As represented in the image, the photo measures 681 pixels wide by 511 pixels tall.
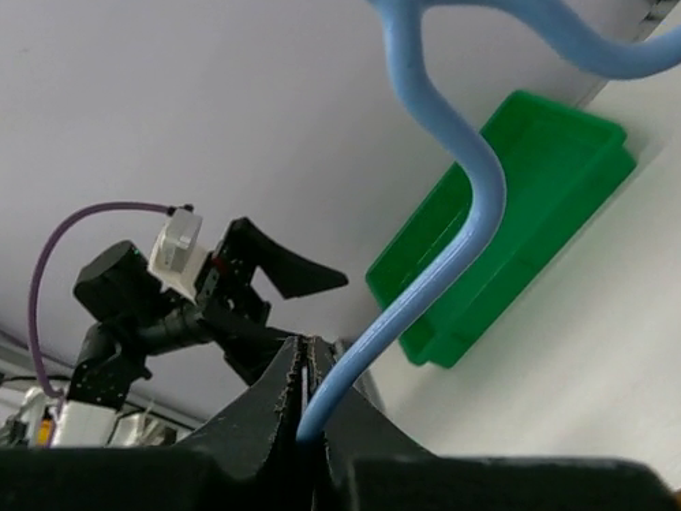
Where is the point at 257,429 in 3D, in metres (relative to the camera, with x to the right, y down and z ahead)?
(-0.013, 0.027, 0.083)

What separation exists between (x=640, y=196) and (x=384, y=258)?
38.4 centimetres

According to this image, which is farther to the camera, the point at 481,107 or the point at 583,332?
the point at 481,107

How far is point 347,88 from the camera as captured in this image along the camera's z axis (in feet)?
2.540

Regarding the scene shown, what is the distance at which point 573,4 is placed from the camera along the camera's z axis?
0.783m

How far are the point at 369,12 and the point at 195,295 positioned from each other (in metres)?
0.482

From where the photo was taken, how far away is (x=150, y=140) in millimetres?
752

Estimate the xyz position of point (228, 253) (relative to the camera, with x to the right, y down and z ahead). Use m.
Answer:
(-0.106, -0.002, 0.503)

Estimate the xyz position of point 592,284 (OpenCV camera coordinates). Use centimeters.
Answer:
(28.1, 3.3, 60.5)

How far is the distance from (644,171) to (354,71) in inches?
15.50

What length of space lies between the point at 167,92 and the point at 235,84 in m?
0.094

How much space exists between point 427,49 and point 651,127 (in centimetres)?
30.8

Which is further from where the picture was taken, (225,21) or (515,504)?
(225,21)

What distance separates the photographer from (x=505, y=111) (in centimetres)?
80.6

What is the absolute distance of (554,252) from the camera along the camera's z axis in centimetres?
66.5

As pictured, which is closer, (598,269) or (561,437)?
(561,437)

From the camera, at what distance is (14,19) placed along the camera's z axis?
0.651m

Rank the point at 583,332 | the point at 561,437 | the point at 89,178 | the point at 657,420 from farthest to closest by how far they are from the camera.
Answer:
the point at 89,178, the point at 583,332, the point at 561,437, the point at 657,420

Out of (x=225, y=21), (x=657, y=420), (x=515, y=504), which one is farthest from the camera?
(x=225, y=21)

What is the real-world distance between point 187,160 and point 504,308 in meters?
0.486

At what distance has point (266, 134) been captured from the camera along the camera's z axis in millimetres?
782

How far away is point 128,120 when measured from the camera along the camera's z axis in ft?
2.409

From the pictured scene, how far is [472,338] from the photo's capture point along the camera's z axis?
0.697 metres
